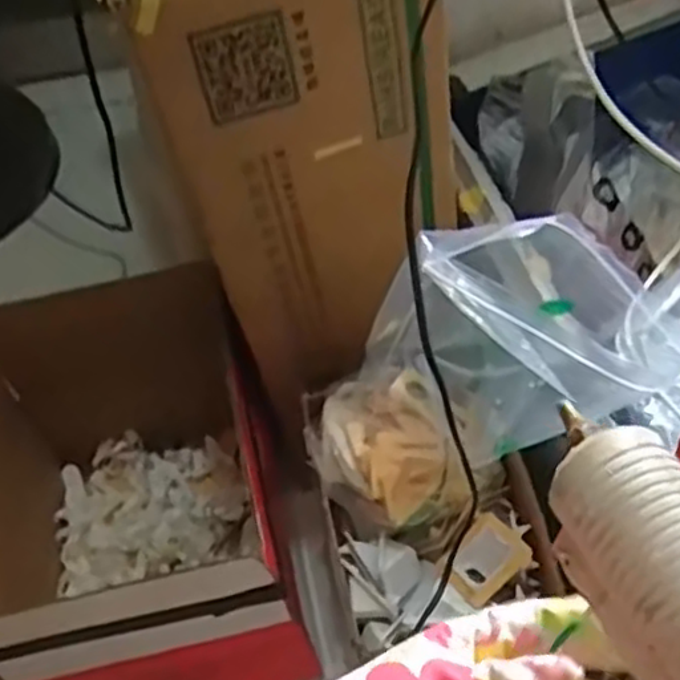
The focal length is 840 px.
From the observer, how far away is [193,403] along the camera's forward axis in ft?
3.533

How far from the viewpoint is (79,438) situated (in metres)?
1.019

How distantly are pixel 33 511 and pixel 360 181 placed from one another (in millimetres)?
474

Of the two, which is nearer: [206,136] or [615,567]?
[615,567]

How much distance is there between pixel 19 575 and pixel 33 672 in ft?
0.333

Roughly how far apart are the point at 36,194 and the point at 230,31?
92.0 centimetres

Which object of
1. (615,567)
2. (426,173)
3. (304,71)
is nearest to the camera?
(615,567)

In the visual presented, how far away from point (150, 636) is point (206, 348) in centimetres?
42.7

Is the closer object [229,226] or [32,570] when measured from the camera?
[229,226]

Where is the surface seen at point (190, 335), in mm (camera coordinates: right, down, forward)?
(-174, 2, 1033)

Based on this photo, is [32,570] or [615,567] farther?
[32,570]

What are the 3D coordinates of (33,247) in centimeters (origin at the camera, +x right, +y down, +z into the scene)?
(-48.1, -13.0, 145.0)

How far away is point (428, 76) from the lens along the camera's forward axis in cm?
67.6

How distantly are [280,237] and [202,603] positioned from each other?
1.023ft

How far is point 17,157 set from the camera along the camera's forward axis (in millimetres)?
1486

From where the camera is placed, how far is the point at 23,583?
767mm

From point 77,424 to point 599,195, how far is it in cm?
63.6

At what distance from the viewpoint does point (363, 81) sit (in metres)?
0.676

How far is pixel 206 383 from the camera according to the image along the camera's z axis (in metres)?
1.075

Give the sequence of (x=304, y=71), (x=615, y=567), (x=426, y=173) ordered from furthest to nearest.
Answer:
(x=426, y=173) > (x=304, y=71) > (x=615, y=567)

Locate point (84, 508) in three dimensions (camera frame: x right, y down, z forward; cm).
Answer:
(-29.1, 19.6, 97.0)

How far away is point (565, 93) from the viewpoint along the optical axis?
0.819 meters

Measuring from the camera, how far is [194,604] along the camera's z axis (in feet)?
2.232
